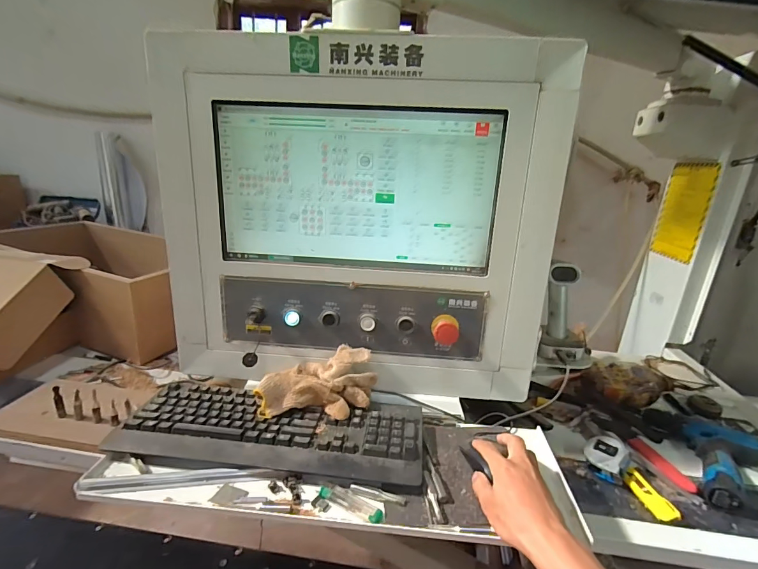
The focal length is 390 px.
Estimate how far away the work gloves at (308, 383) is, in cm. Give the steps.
Edge pixels: (258, 416), (372, 372)
True size ≈ 20.3 cm
Size in the image = √((372 - 258)² + (416 - 372)²) = 122 px
Depth = focal length × true size / size in the image = 390 × 20.3 / 122 = 64.9 cm
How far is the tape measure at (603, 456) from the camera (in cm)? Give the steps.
Edge pixels: (607, 434), (607, 481)
True size ≈ 8.3 cm
Size in the image = 481 - 434 = 47 px
Depth = focal length × true size / size in the image = 390 × 8.3 / 47 = 68.9 cm
